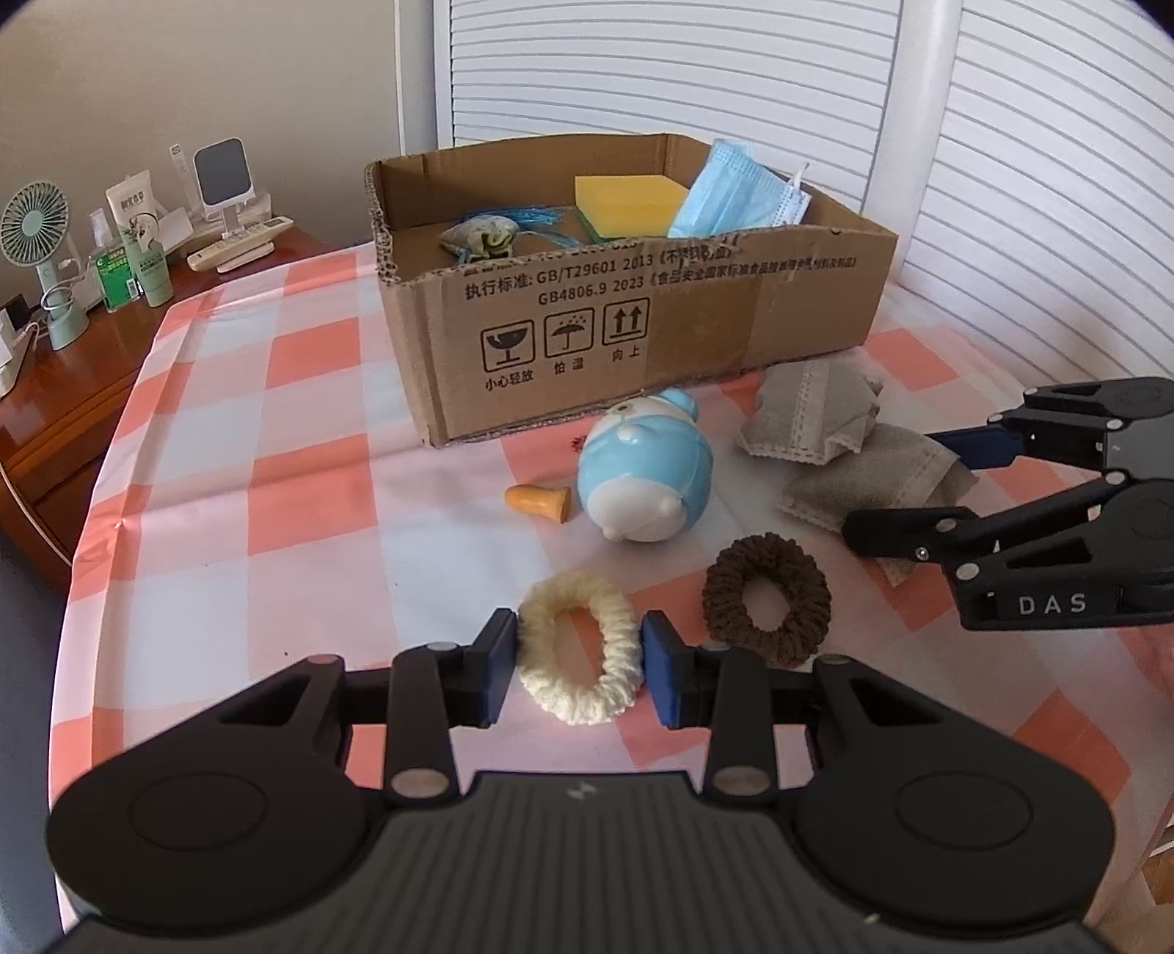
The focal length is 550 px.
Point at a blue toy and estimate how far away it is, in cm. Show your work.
Pixel: (646, 478)
Edges: (621, 403), (667, 539)
Apparent size = √((667 - 621)² + (539 - 403)²) = 144 px
Actual size ≈ 4.6 cm
Distance = focal length · actual size / apparent size = 550 · 4.6 / 144 = 17.6 cm
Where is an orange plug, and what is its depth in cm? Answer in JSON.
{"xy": [539, 503], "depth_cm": 19.1}
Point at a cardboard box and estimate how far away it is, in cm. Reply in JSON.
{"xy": [807, 293], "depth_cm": 23.0}
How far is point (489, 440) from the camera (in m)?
0.222
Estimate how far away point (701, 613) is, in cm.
17.0
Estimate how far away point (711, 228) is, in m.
0.252
